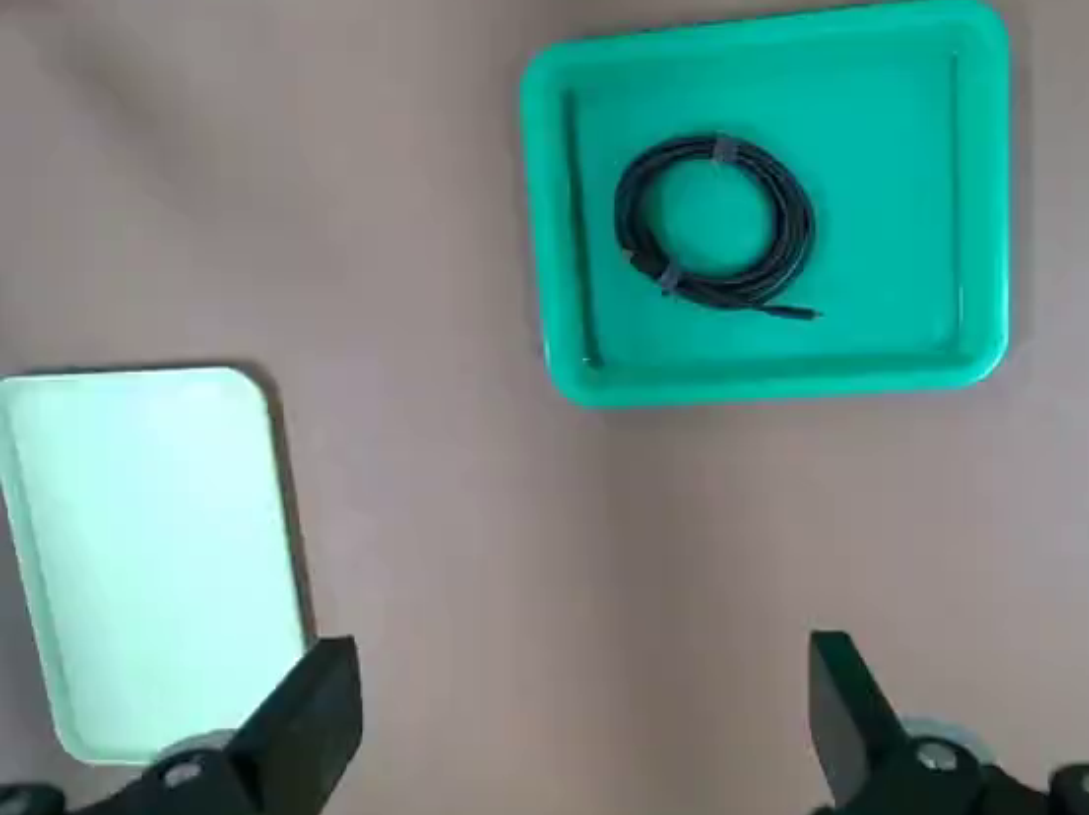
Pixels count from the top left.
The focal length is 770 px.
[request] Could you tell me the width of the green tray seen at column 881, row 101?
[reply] about 0.339 m
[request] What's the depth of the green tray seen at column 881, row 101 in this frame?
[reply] about 0.544 m
